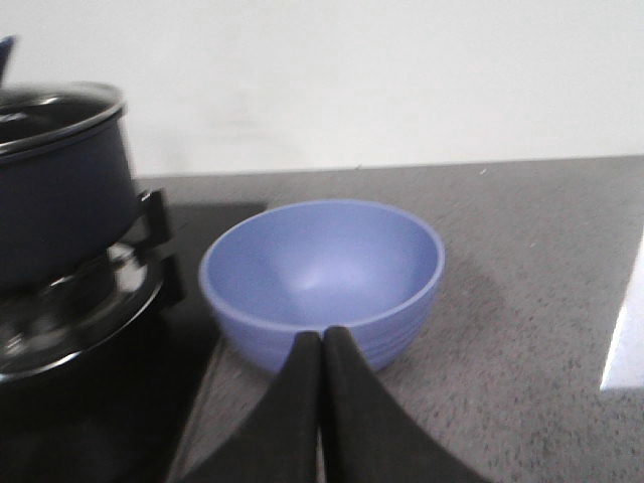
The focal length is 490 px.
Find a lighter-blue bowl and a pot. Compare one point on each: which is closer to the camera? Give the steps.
Lighter-blue bowl: pixel (312, 266), depth ≈ 38.0 cm
Pot: pixel (67, 196), depth ≈ 30.9 cm
Comparison: 30.9 < 38.0
Answer: pot
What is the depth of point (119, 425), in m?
0.288
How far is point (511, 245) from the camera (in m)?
0.439
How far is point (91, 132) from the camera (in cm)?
31.3
